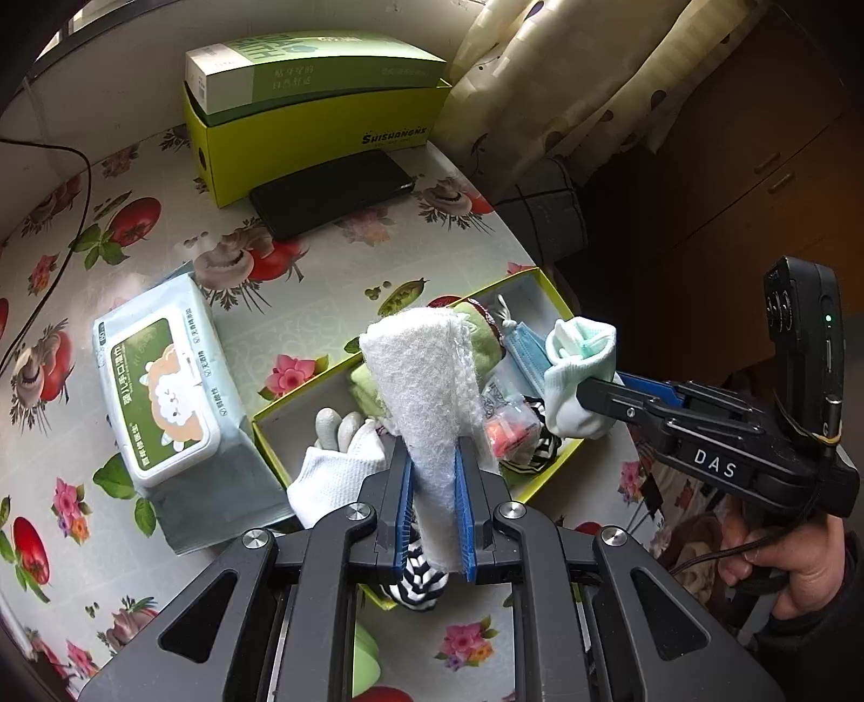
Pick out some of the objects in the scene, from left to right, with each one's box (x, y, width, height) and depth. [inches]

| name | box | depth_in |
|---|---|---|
| wet wipes package | [93, 274, 199, 279] | 5.4 |
| black smartphone | [249, 150, 164, 91] | 10.5 |
| yellow-green open box | [252, 268, 329, 341] | 8.3 |
| green cloth | [348, 302, 155, 115] | 9.6 |
| black and white striped cloth | [381, 527, 67, 84] | 6.6 |
| clear plastic bag | [482, 373, 61, 90] | 8.6 |
| blue face mask | [499, 296, 53, 103] | 10.9 |

